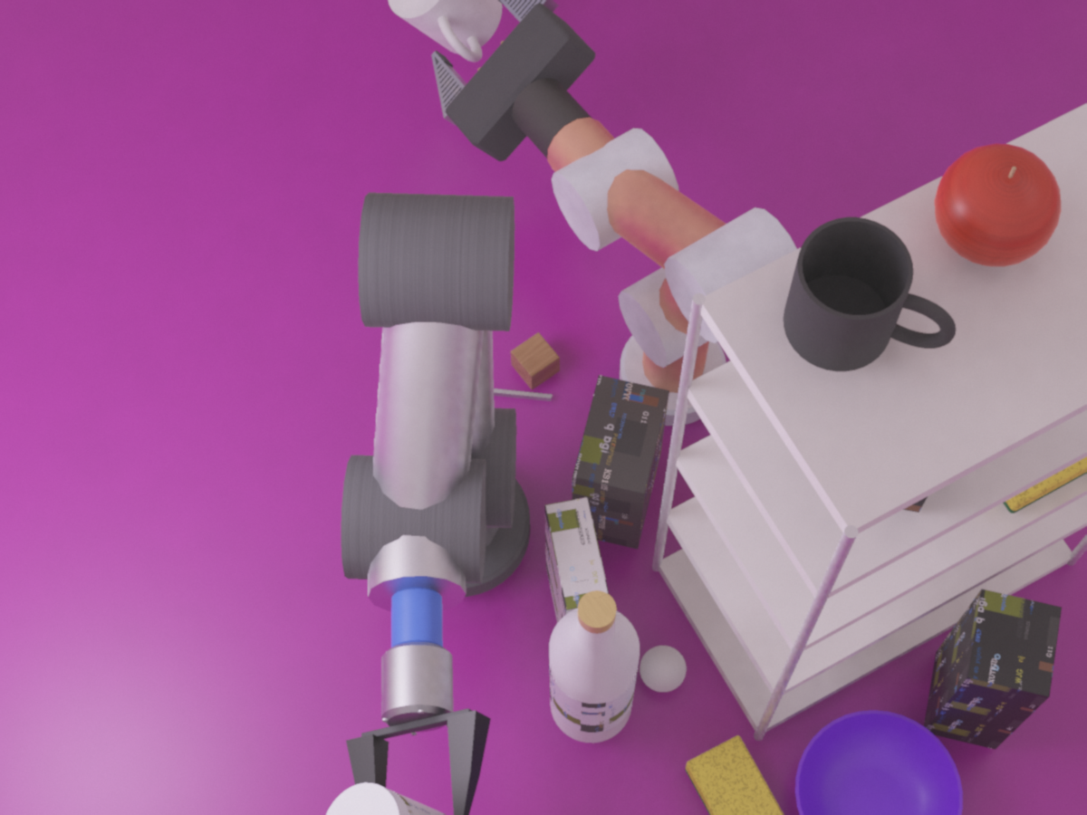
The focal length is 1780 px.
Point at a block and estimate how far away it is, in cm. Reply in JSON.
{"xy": [534, 360], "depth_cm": 176.5}
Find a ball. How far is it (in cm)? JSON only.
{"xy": [662, 668], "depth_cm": 163.3}
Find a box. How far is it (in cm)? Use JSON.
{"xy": [993, 669], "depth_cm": 146.9}
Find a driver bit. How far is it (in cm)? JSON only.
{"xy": [523, 395], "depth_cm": 178.1}
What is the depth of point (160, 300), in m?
1.834
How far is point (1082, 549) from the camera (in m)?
1.668
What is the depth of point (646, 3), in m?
1.973
